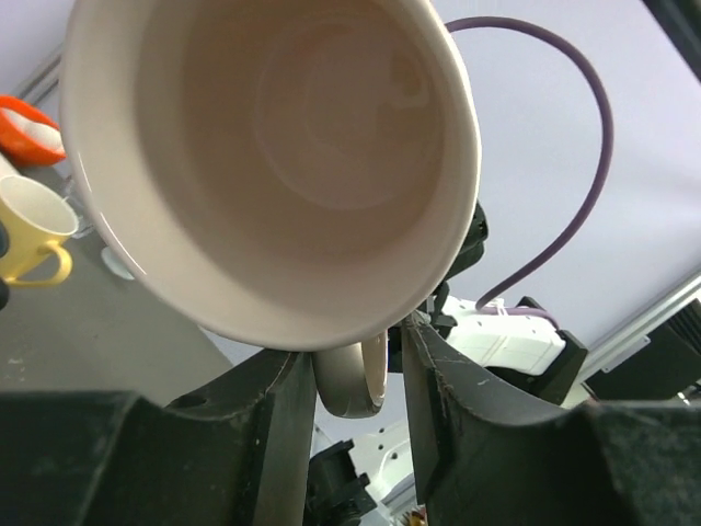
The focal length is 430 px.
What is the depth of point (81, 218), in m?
0.620
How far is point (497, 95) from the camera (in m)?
0.702
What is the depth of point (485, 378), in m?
0.086
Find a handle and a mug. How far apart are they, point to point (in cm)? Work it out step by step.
Handle: at (52, 247), depth: about 42.7 cm
Mug: at (274, 153), depth: about 14.7 cm
Gap in the image plane: about 28.0 cm
Depth gap = 42.7 - 14.7 = 28.0 cm
Total distance = sqrt(gap in the image plane^2 + depth gap^2) = sqrt(28.0^2 + 28.0^2) = 39.6 cm
